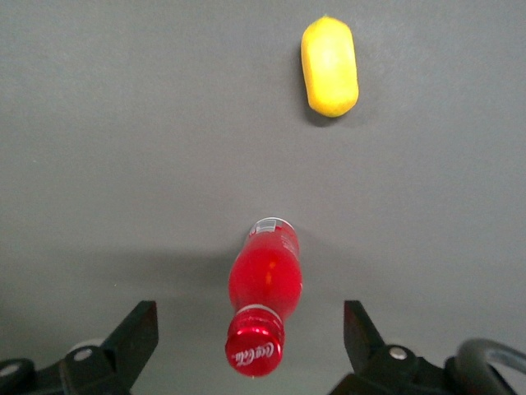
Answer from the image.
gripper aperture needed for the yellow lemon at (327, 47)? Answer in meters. 0.046m
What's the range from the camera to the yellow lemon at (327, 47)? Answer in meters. 0.262m
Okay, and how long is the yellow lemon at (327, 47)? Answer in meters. 0.084m
